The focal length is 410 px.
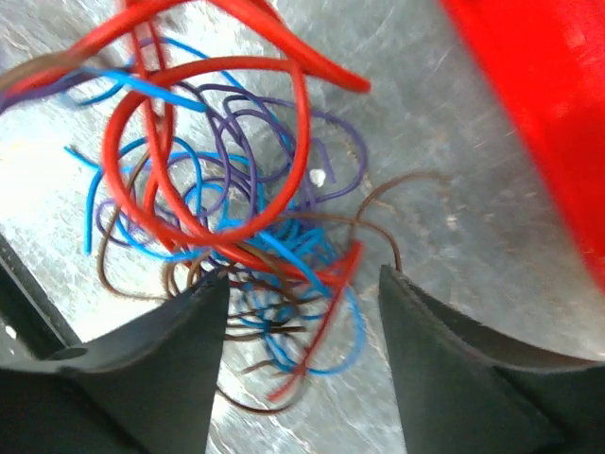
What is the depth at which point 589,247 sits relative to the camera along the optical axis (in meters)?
0.123

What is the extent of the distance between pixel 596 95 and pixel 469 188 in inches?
2.34

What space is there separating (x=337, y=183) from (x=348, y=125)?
2.3 centimetres

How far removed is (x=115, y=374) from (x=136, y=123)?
13.3 centimetres

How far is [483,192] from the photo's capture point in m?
0.154

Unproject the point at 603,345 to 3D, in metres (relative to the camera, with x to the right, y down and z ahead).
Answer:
(0.123, 0.048, 0.164)

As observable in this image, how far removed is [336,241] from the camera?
0.170 metres

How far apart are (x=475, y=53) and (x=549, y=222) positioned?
7.5 cm

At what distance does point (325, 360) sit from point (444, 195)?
9.2cm

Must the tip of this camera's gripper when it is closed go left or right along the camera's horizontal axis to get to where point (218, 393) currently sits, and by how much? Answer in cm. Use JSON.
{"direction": "left", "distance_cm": 4.2}

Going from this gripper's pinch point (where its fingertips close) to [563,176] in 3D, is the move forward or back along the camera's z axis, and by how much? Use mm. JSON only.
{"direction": "back", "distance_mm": 34}

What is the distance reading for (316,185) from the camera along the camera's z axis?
16.4 centimetres

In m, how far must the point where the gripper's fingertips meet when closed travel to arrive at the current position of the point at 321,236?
0.025

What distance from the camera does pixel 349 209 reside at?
165 mm

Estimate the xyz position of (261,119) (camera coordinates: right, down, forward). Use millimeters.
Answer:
(-16, -42, 160)

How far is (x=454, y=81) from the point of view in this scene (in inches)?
5.66

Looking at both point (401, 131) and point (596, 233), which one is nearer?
point (596, 233)

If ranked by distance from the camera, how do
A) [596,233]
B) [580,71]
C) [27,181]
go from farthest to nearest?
[27,181] > [596,233] > [580,71]

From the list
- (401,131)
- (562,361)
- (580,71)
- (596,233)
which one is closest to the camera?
(562,361)

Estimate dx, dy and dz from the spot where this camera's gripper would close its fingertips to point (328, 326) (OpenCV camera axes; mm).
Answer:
(11, 27, 33)

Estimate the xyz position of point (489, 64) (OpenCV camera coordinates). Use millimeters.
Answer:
(52, -45, 112)

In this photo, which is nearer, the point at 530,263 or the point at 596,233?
the point at 596,233

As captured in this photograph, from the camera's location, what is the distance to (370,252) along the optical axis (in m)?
0.169

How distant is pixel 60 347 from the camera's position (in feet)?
0.726

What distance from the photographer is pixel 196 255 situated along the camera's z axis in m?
0.174

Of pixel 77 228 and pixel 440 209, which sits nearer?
pixel 440 209

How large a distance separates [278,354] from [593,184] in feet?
0.464
